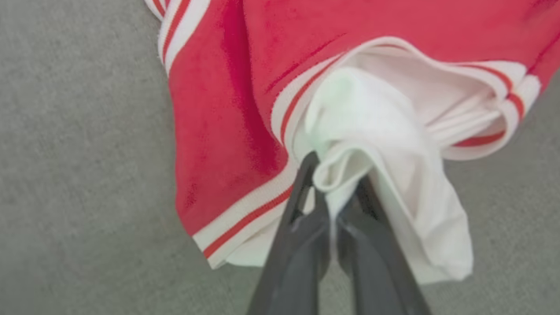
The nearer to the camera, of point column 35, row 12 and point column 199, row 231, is point column 199, row 231.
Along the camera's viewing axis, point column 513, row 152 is 18.5 centimeters out.
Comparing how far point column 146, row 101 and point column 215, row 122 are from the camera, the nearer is point column 215, row 122.
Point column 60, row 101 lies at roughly 19.9 centimeters from the camera.
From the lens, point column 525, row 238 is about 17.9 centimeters away.
